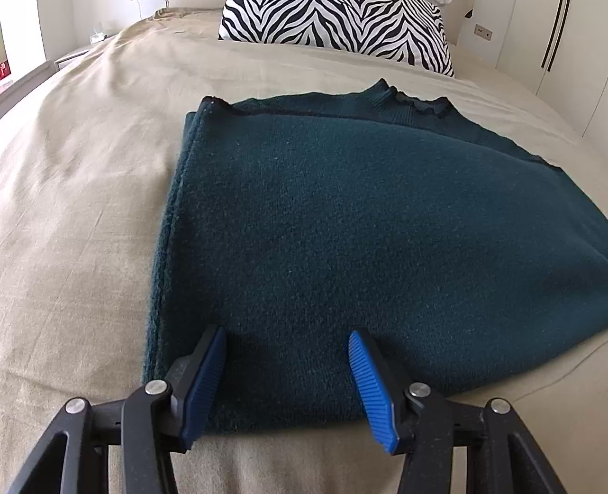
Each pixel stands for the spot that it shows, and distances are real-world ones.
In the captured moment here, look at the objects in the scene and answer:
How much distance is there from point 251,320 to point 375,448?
7.5cm

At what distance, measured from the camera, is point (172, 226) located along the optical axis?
5.42 inches

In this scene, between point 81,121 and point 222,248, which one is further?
point 81,121

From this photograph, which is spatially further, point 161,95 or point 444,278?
point 161,95

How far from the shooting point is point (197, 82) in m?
0.307

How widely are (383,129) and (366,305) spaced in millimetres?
159

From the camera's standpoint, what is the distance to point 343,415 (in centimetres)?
10.0

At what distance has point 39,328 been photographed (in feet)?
0.322

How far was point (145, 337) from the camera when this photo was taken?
0.110m

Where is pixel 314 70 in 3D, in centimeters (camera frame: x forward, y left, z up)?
(37.3, -1.9, 25.9)

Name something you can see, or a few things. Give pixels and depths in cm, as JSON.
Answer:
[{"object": "beige bed sheet", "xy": [48, 213], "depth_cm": 14.6}, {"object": "dark teal sweater", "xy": [357, 223], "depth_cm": 15.6}, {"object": "zebra-print pillow", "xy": [332, 14], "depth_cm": 50.8}]

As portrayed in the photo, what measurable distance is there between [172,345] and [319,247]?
82 mm

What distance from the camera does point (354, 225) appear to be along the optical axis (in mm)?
155

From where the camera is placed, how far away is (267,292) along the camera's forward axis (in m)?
0.126

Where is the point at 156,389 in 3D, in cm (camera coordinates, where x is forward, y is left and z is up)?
(6.8, 4.1, -4.0)

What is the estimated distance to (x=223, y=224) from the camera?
145 mm

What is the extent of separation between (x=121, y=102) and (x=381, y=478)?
40.2 cm

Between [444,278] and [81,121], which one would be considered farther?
[81,121]
